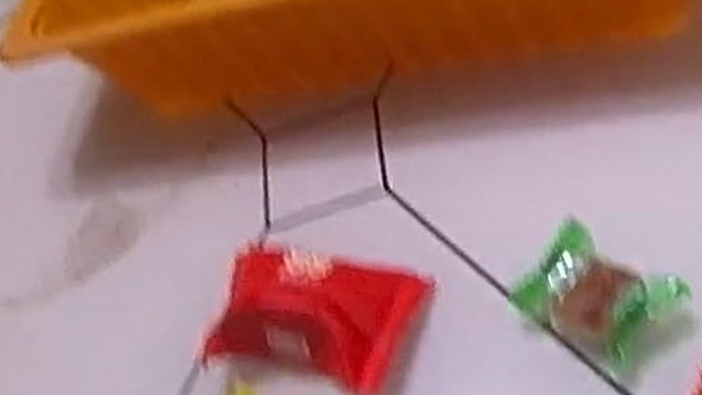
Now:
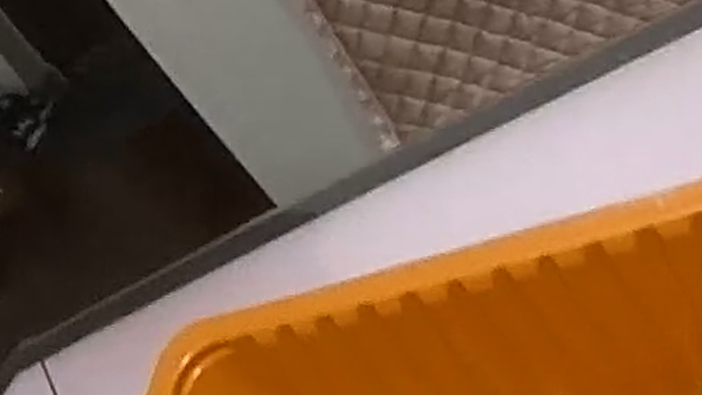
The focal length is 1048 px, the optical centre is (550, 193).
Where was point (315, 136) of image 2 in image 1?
out of view
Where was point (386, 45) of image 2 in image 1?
out of view
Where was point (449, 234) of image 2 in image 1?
out of view
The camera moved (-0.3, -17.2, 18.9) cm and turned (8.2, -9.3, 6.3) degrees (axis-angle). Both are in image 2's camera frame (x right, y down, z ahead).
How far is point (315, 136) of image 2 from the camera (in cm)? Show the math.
Match in image 1: out of view, so can't triangulate
Estimated depth ~ 145.6 cm
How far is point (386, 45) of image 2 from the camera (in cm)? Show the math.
Match in image 1: out of view, so can't triangulate
Estimated depth ~ 106.4 cm
